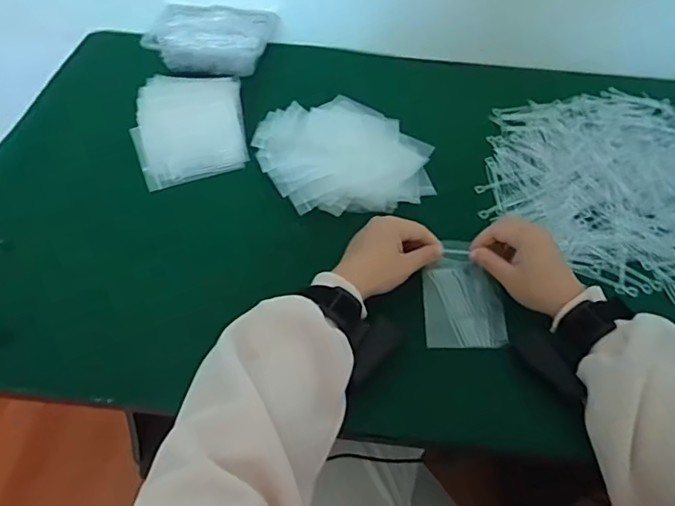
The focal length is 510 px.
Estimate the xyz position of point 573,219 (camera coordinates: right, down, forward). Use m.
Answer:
(0.274, -0.039, 0.596)

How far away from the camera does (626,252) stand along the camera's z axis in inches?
22.28

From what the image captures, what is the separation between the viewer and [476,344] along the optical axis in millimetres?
506

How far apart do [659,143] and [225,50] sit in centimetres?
60.7

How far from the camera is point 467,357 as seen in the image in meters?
0.508

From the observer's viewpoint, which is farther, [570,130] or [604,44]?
[604,44]

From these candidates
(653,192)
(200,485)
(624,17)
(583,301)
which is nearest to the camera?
(200,485)

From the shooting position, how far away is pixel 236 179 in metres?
0.665

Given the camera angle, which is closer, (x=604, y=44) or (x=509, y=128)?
(x=509, y=128)

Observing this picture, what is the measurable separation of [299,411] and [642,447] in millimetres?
276

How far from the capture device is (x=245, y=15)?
773 mm

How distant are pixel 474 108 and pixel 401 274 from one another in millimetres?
448

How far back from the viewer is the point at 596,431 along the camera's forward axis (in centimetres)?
43.1

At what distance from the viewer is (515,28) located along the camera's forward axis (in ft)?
2.830

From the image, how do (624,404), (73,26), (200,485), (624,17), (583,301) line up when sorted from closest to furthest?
(200,485) < (624,404) < (583,301) < (624,17) < (73,26)

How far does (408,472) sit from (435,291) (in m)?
0.230

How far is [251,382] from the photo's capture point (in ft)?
1.325

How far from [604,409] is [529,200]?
0.270 m

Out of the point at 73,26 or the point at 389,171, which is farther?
the point at 73,26

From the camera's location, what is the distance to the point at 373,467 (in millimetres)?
570

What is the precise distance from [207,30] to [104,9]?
10.48 inches

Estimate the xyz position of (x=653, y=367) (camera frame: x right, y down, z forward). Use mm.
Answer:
(256, 93, 415)

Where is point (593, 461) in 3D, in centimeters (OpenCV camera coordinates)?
(21.7, 17.7, 43.5)
